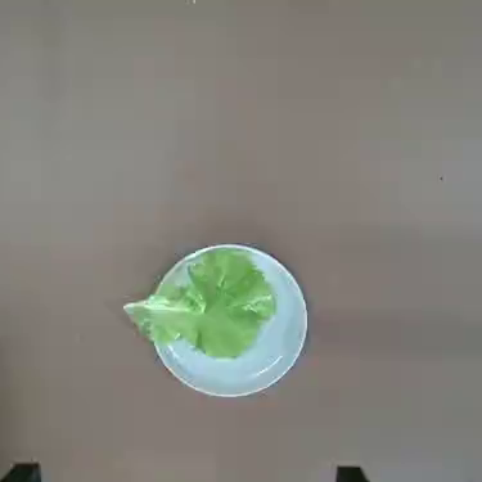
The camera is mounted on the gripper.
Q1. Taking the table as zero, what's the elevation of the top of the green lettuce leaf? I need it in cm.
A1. 2.0 cm

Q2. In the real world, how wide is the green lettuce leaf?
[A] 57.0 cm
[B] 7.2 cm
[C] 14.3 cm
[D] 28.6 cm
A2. C

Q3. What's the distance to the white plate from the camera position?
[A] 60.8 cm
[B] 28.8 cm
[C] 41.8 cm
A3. A

